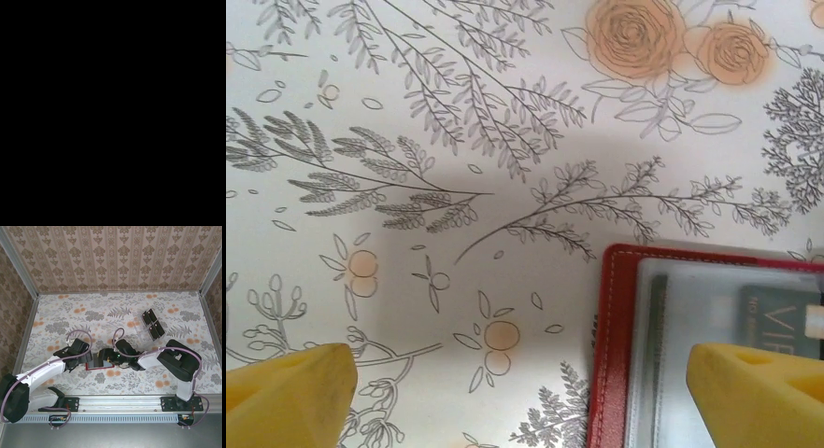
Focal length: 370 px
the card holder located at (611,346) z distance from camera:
0.135 metres
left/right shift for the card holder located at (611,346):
right by 0.029 metres
